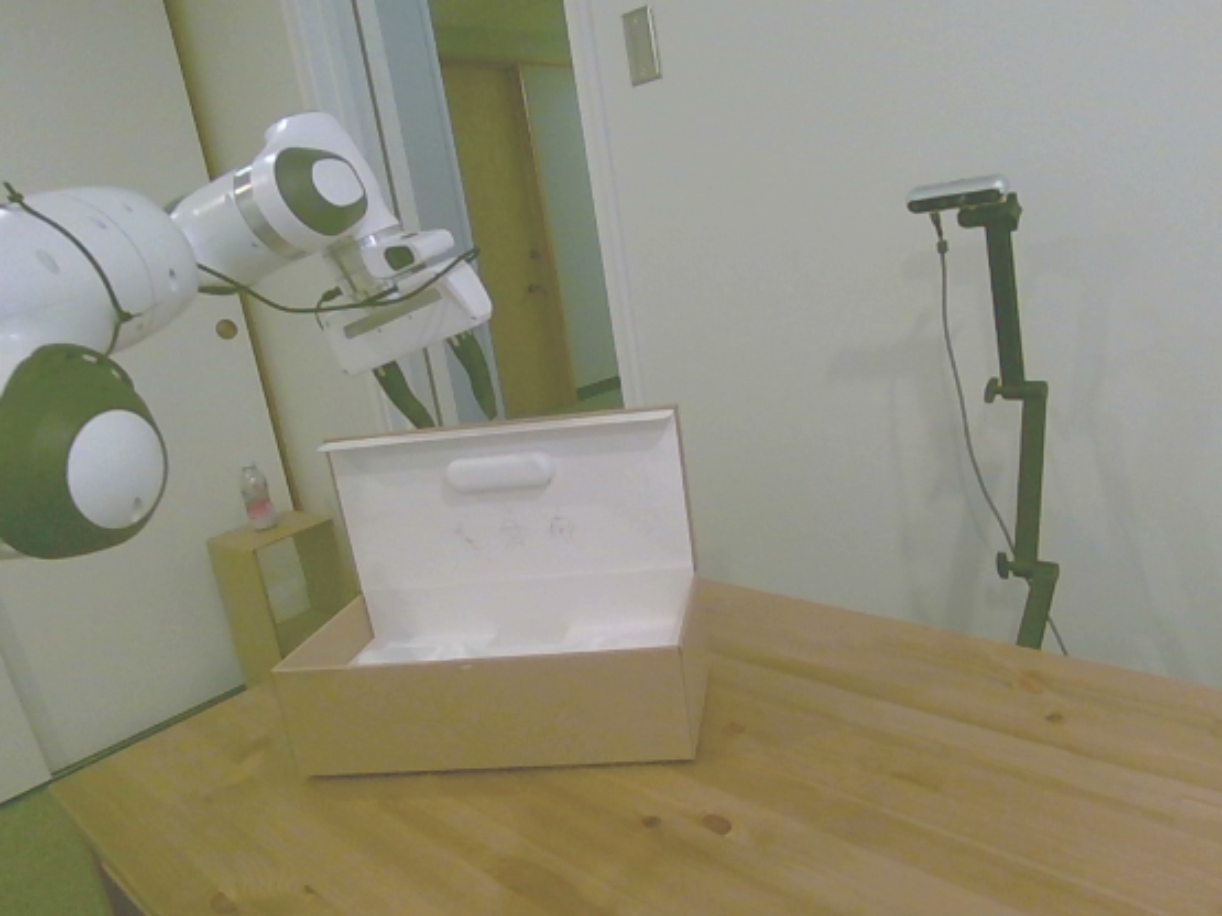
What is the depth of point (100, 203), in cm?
56.6
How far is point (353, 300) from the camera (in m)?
0.921
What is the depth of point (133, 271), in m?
0.574
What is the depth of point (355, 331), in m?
0.939
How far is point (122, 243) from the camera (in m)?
0.566
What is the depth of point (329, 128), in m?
0.844
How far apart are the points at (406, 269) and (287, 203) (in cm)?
13.0
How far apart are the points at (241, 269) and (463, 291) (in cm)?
20.2
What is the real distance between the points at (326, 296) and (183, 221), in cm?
17.5
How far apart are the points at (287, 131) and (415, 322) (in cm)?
21.1
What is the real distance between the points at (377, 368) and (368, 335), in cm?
4.1
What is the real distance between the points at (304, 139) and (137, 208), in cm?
25.7
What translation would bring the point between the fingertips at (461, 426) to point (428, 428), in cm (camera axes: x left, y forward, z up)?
4.0, 1.1, -0.2
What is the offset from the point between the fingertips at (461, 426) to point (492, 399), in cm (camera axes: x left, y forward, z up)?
-3.9, -2.2, 2.8
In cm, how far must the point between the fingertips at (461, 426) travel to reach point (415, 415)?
5.3
